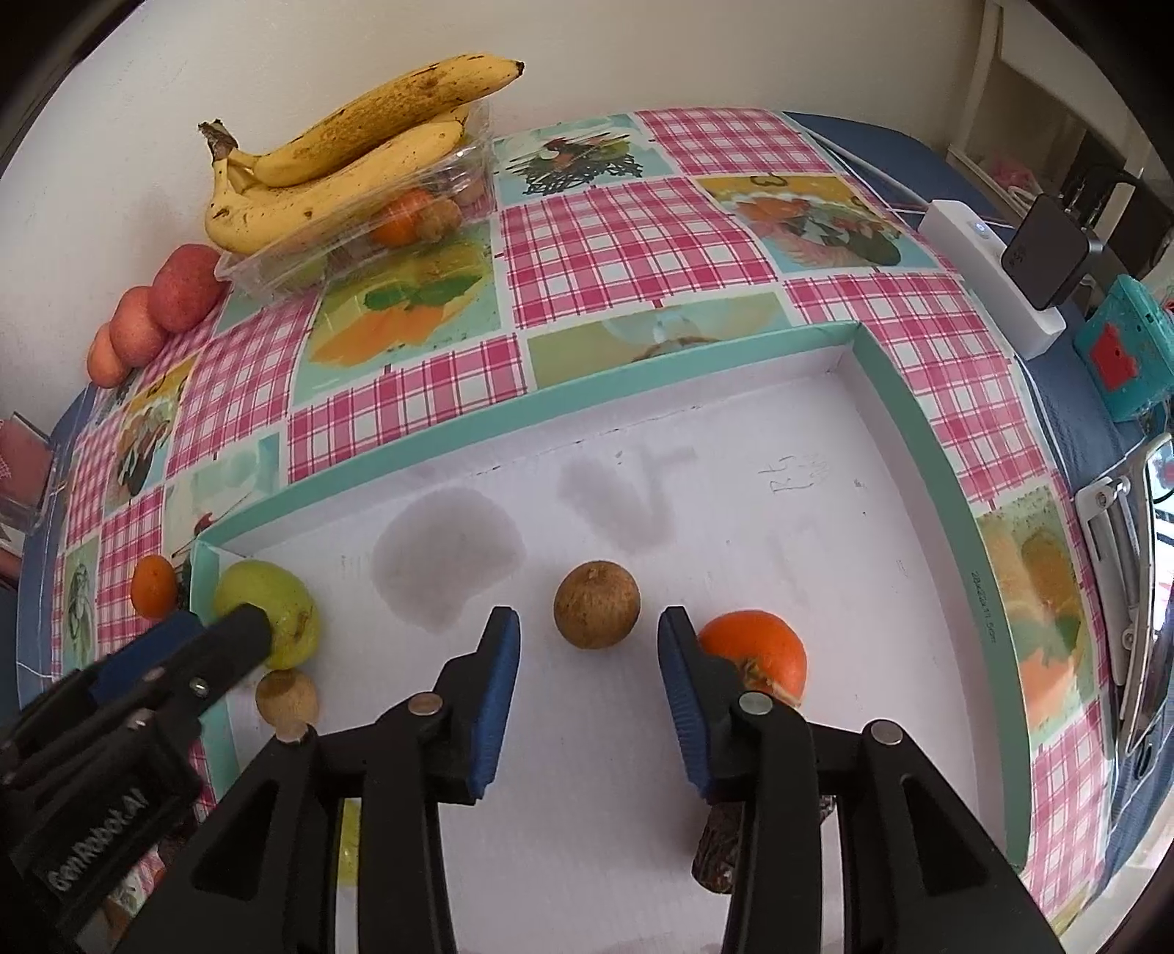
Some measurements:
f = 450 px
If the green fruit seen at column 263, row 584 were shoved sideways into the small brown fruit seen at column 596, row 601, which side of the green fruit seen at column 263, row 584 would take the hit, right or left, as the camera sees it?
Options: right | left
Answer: right
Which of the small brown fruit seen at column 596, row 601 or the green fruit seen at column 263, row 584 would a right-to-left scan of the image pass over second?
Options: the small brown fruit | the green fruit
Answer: the green fruit
